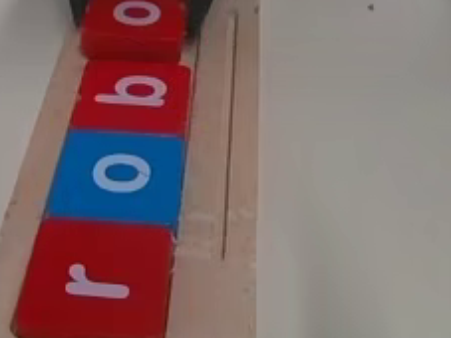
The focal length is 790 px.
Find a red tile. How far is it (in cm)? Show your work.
Pixel: (98, 277)
Edge pixels: (26, 278), (170, 292)
Size in pixels = sqrt((170 - 26)**2 + (292 - 278)**2) = 145 px
Physical size ~ 3.2 cm
Distance from the camera = focal length * physical size / size in pixels = 790 * 3.2 / 145 = 17.4 cm
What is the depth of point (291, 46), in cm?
25.9
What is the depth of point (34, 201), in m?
0.199
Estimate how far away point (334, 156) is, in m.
0.222
